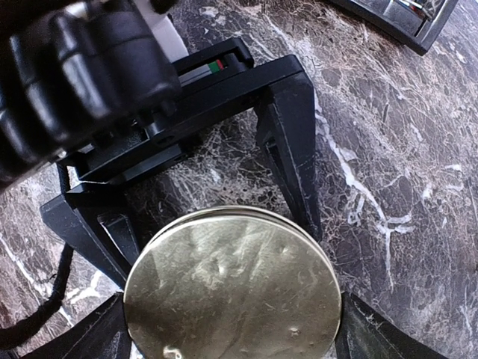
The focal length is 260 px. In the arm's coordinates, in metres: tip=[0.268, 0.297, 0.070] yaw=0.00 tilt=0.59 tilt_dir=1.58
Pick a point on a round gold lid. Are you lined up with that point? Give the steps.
Round gold lid: pixel (226, 284)
Going straight down, the gripper lands at: (232, 310)
Gap right in the picture ≈ -0.002 m
Gap up in the picture ≈ 0.014 m
Picture right, in the arm's axes = (cos(yaw), sin(yaw)) = (cos(0.00), sin(0.00)) = (1.000, 0.000)
Picture up, in the arm's axes = (-sin(yaw), cos(yaw)) = (0.000, 1.000)
Move = gap right × picture right + gap up × picture up = -0.002 × (1.000, 0.000) + 0.014 × (0.000, 1.000) = (-0.002, 0.014) m
Target = tip + move = (0.268, 0.297) + (-0.002, 0.014) = (0.266, 0.311) m
Distance to move = √((-0.002)² + 0.014²) = 0.014 m
Lined up (within 0.02 m)? 0.014 < 0.02, so yes
